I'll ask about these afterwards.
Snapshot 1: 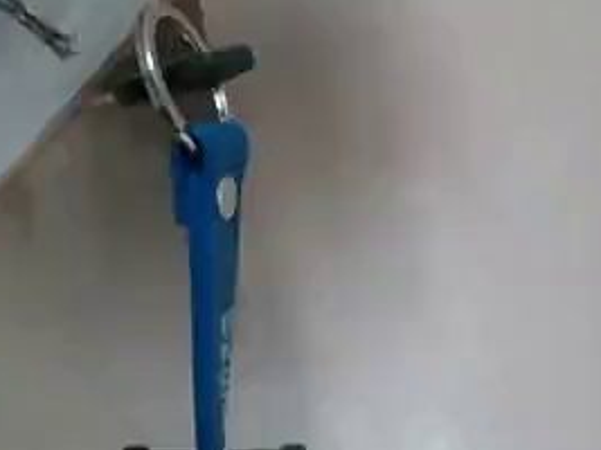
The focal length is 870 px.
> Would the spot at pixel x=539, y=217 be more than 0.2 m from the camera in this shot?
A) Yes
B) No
A)
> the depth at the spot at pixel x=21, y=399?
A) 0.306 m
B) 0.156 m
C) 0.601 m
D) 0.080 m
A)
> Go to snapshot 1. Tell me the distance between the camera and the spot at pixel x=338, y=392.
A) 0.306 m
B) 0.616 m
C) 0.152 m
A)
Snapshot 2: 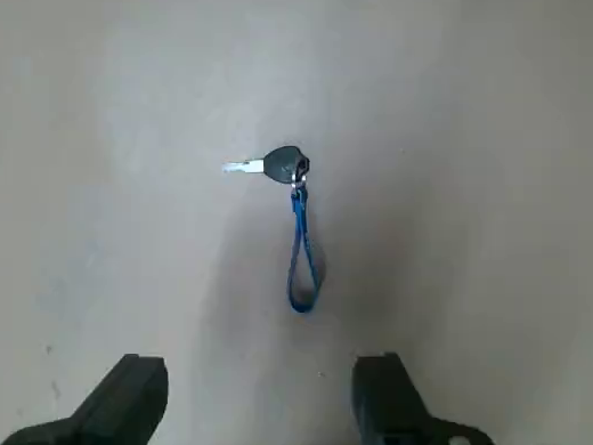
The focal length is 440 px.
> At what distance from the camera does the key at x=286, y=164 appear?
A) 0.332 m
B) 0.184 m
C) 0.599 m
A)
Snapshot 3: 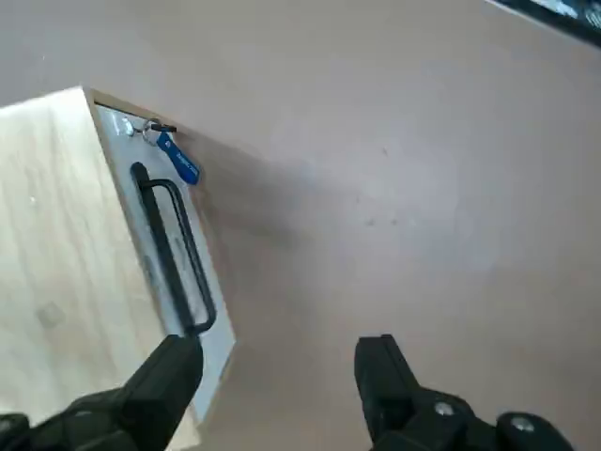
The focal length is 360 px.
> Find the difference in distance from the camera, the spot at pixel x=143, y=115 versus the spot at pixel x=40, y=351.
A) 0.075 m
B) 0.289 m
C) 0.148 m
A)
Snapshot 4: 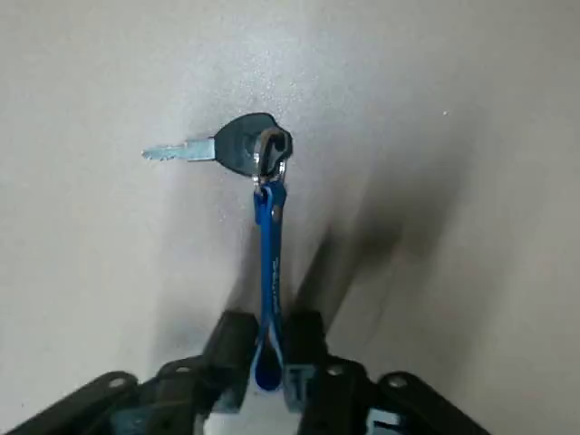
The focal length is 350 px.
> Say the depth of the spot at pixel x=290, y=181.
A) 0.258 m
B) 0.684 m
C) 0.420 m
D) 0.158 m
D)
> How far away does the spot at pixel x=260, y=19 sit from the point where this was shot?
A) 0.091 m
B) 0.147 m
B)
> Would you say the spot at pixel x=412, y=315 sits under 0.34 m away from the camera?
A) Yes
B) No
A)
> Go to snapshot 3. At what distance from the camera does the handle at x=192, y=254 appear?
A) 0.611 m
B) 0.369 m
B)
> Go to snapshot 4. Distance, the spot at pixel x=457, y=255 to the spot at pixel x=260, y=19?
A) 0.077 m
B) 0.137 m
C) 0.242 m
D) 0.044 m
B)
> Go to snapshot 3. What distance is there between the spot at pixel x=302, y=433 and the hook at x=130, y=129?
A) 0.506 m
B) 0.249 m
A)
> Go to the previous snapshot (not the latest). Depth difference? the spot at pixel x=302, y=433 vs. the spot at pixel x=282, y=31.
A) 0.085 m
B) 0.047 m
A)
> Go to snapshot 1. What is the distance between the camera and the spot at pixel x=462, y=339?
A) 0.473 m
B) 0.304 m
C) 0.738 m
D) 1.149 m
B)
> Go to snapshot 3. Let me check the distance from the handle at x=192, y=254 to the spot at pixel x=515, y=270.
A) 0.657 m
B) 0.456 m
B)
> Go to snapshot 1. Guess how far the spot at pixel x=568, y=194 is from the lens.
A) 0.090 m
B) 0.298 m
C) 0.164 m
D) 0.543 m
B)
